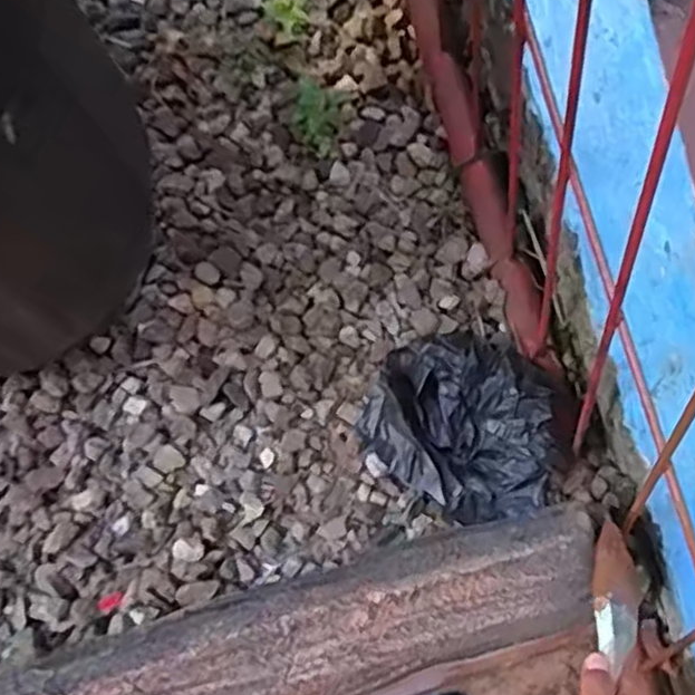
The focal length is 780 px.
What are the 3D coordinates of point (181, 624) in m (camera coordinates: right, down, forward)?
(-0.126, 0.226, 0.637)

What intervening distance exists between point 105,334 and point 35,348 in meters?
0.11

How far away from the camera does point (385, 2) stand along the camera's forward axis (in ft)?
3.35

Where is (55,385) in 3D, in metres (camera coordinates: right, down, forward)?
(-0.284, 0.048, 0.871)

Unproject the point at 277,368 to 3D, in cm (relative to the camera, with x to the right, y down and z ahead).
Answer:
(-6.3, 2.9, 84.4)

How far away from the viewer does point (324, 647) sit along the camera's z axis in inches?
23.80

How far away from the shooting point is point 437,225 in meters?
0.88

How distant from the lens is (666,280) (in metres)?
0.68

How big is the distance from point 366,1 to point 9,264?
0.58 metres

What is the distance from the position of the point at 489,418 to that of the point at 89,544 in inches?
16.04

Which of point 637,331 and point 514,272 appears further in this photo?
point 514,272

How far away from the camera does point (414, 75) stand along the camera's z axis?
975 millimetres

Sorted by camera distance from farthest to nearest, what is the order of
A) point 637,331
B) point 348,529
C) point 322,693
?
point 348,529, point 637,331, point 322,693

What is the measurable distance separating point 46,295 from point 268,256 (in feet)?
0.78

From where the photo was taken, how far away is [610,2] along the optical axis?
0.69 metres

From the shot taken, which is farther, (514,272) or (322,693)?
(514,272)

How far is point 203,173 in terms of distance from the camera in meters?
0.95

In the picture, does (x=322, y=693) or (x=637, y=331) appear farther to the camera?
(x=637, y=331)

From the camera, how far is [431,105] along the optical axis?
0.96 m

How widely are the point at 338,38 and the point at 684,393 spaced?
61.8 centimetres

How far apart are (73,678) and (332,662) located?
0.20m

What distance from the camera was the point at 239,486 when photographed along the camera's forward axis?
802 millimetres

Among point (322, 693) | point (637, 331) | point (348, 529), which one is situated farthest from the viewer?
point (348, 529)
